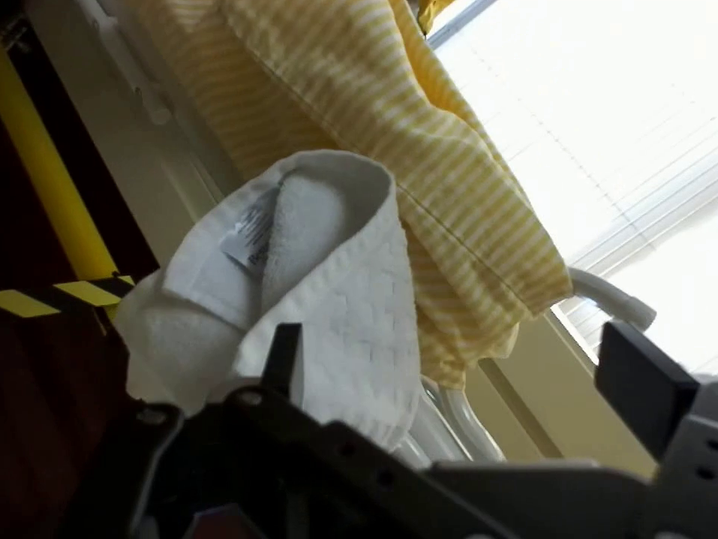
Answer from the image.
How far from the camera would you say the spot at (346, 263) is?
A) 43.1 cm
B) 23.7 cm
B
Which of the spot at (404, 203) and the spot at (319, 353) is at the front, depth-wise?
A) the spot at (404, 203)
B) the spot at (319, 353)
B
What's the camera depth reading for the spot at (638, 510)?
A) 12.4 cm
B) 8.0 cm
B
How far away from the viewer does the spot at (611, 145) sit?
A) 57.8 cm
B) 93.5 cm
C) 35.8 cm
B
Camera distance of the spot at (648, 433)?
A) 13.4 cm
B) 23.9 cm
A
